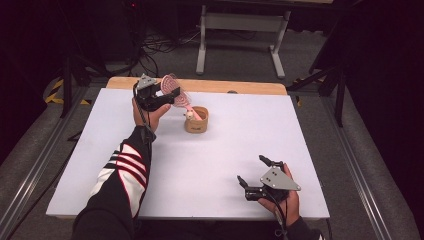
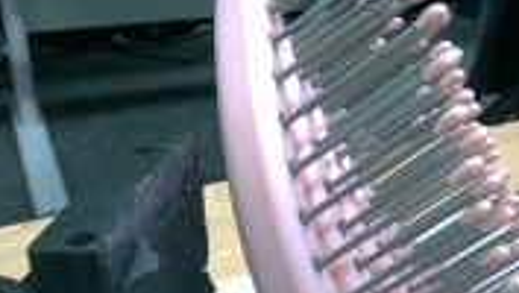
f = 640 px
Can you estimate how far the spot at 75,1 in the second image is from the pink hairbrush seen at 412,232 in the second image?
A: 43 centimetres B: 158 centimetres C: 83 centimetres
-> B
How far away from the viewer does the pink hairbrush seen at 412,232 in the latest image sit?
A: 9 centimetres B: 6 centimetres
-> A
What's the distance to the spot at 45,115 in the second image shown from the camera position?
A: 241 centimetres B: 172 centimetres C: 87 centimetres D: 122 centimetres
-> B
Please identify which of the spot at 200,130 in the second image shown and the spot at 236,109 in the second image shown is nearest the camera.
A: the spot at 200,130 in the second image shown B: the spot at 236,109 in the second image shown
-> B
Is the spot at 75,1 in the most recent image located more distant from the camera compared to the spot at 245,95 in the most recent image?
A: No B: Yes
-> B
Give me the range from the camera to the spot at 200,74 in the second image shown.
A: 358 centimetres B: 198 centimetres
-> B
